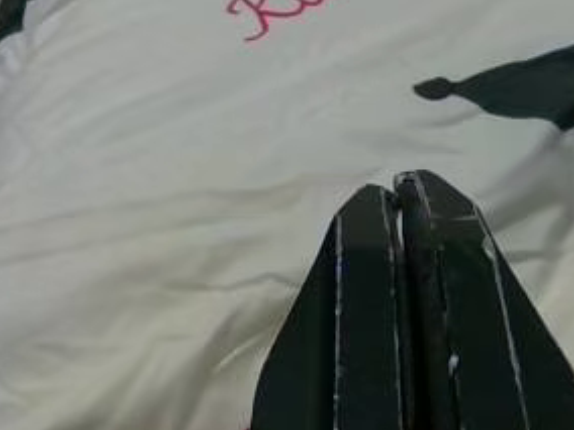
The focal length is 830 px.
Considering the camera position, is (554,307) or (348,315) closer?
(348,315)

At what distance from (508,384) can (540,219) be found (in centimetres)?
28.0

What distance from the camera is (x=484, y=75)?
377mm

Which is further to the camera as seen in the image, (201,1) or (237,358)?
(201,1)

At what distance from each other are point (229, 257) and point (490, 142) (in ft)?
0.40

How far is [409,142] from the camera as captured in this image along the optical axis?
0.36 m

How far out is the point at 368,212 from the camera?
0.315 feet

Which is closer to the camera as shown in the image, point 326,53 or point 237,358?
point 237,358

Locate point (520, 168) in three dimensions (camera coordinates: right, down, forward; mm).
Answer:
(98, -19, 342)

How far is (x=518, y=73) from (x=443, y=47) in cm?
4.2

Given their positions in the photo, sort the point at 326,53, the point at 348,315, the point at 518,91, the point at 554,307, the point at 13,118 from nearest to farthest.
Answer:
1. the point at 348,315
2. the point at 554,307
3. the point at 518,91
4. the point at 326,53
5. the point at 13,118

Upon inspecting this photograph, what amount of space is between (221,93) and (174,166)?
48mm

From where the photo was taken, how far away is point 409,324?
0.08 metres

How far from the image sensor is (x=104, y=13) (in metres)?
0.49

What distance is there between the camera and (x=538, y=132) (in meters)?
0.35

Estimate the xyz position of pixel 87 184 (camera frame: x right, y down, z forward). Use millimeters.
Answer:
(-91, -14, 395)

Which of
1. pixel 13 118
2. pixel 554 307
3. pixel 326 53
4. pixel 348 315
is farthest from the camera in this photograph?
pixel 13 118

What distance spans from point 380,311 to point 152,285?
27.9 cm

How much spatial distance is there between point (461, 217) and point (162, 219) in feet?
0.95

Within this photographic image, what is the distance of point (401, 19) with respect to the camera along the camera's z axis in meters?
0.42

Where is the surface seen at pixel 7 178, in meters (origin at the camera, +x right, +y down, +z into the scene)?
(-0.137, -0.018, 0.424)

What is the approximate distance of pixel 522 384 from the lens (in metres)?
0.07

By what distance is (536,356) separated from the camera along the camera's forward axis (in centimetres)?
7.4
